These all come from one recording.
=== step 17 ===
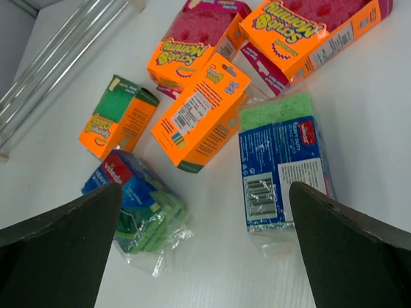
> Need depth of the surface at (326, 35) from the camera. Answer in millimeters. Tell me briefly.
292 mm or so.
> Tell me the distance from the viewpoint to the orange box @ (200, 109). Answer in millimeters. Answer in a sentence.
It's 341 mm away.
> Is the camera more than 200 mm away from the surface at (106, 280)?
Yep
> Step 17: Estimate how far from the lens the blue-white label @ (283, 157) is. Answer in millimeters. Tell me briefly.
Approximately 254 mm.
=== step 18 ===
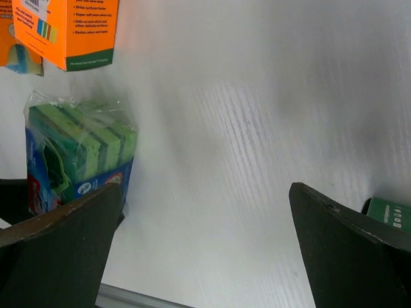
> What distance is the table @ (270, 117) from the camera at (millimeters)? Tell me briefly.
Approximately 187 mm.
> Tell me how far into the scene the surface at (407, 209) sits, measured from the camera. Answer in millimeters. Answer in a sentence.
I'd say 152 mm.
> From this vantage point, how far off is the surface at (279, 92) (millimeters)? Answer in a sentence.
The surface at (279, 92) sits about 179 mm away.
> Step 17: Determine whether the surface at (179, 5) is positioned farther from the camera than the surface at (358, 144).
Yep
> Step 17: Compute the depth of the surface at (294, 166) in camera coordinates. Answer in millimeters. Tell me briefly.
Estimated at 248 mm.
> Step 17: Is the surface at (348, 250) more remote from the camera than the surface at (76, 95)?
Nope
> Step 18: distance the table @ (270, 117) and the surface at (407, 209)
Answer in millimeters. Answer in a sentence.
I'd say 92 mm.
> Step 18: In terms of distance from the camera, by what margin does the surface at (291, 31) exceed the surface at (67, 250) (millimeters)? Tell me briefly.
Something like 65 mm.
